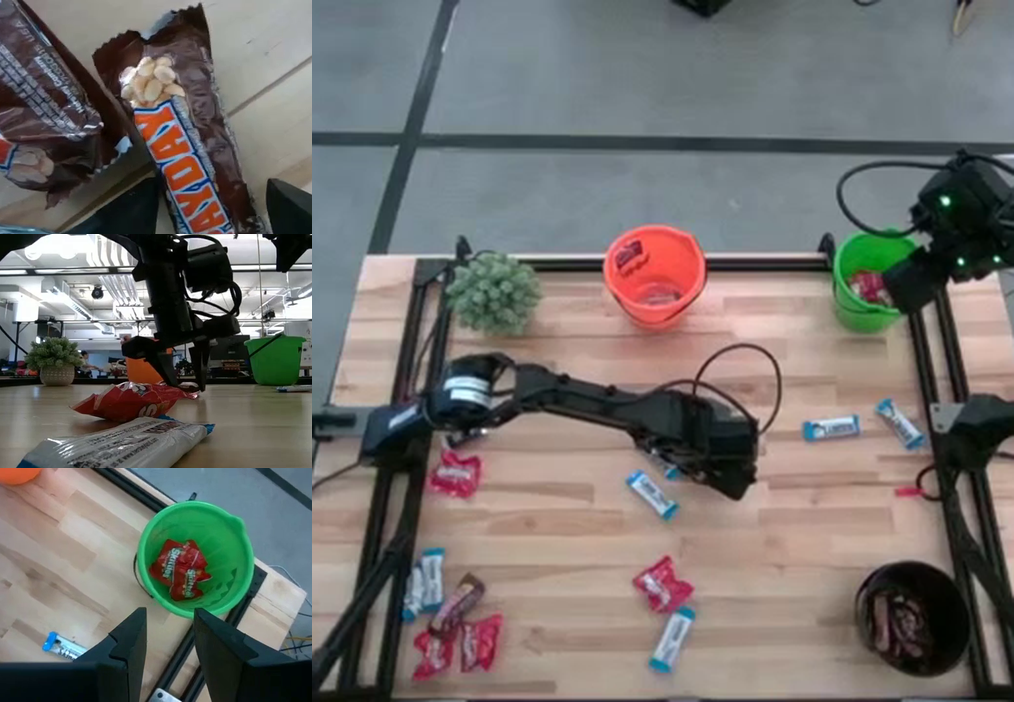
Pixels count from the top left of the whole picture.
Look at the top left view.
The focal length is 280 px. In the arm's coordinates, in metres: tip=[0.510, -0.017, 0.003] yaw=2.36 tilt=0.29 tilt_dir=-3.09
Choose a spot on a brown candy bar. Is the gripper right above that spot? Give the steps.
Brown candy bar: at (184, 147)
Where the gripper would land: (213, 190)
Gap right in the image ≈ -0.014 m
Gap up in the image ≈ 0.020 m
Image right, in the arm's axes = (cos(yaw), sin(yaw)) = (cos(2.36), sin(2.36)) = (-0.710, 0.704)
Image up, in the arm's axes = (-sin(yaw), cos(yaw)) = (-0.704, -0.710)
Move = gap right × image right + gap up × image up = -0.014 × (-0.710, 0.704) + 0.020 × (-0.704, -0.710) = (-0.004, -0.024) m
Goal = tip + move = (0.510, -0.017) + (-0.004, -0.024) = (0.506, -0.041) m
Length of the move = √((-0.004)² + (-0.024)²) = 0.024 m
Lined up (within 0.02 m)? 0.024 ≥ 0.02, so no
